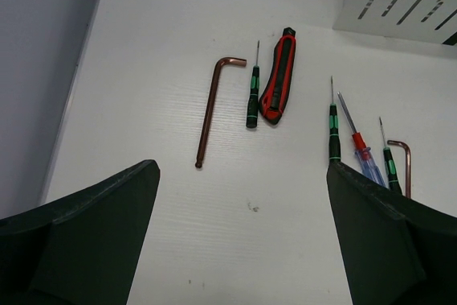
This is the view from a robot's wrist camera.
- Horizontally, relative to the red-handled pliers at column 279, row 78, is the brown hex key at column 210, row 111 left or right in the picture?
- Left
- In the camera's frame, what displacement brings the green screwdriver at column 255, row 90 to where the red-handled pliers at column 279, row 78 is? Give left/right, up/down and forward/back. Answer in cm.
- Right 3.6 cm, up 1.8 cm, back 0.0 cm
